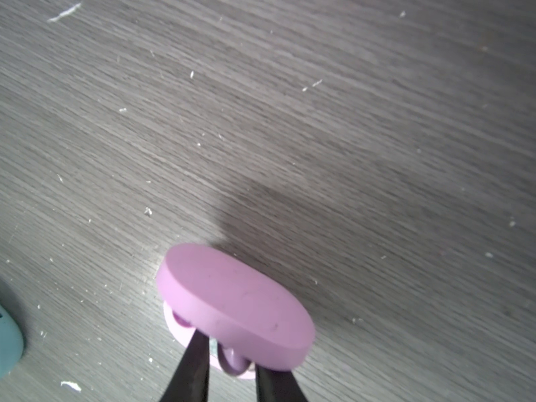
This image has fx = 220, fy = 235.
- gripper translation to the pink oval plastic charging case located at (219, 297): Left 1 centimetre, then up 3 centimetres, then back 1 centimetre.
